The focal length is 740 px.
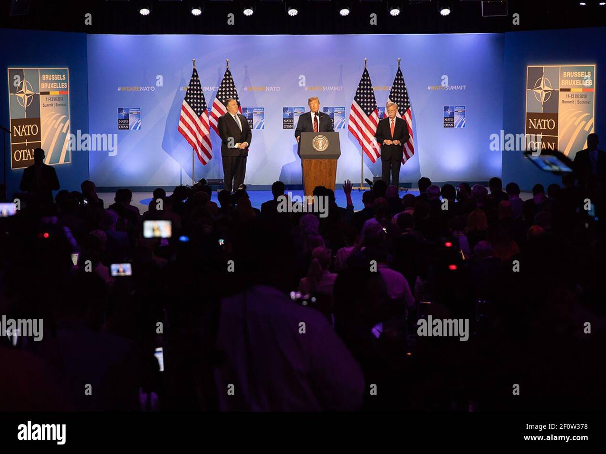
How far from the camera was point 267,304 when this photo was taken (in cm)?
246

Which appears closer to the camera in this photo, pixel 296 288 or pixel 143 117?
pixel 296 288

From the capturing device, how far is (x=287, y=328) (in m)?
2.41

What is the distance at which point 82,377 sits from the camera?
8.41 ft

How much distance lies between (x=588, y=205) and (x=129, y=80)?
12.9 meters

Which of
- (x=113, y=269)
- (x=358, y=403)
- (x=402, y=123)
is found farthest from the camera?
(x=402, y=123)

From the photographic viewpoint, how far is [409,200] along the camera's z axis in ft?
25.4

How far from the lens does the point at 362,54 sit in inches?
622

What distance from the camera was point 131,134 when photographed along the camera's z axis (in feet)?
51.7

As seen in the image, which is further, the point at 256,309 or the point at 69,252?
the point at 69,252

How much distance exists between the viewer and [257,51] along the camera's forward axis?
15.8m

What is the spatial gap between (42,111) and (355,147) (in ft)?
21.0

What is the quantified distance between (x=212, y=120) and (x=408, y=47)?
14.8 ft

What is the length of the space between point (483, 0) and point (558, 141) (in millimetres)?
3843

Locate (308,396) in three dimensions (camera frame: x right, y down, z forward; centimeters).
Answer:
(2, 55, 240)

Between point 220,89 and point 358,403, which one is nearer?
point 358,403

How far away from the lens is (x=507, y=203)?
6.85 m

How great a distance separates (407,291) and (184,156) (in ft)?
37.1

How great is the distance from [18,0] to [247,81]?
18.4 ft

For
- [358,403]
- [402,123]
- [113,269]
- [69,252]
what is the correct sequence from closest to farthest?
[358,403], [69,252], [113,269], [402,123]

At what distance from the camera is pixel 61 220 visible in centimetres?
650

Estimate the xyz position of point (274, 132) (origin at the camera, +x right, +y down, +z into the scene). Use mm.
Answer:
(-608, -2054, 16015)

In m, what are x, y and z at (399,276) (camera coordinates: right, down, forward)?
(0.67, 0.35, 5.18)
